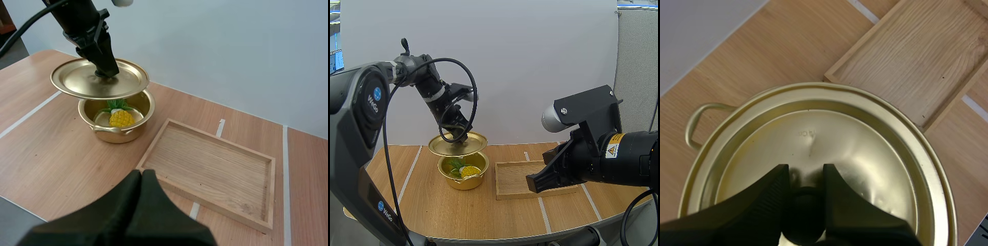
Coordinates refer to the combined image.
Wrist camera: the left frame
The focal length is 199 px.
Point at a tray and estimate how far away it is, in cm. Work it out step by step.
Pixel: (210, 168)
Endpoints: (148, 149), (274, 197)
Apparent span = sqrt((274 - 148)**2 + (197 - 149)**2) = 135 px
Actual span ~ 26.0 cm
Distance = focal length * actual span / apparent span = 199 * 26.0 / 135 = 38.3 cm
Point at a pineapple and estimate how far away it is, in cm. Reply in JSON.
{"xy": [120, 118], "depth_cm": 43.0}
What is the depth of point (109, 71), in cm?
33.0
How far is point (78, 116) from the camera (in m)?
0.50
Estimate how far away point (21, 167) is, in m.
0.39
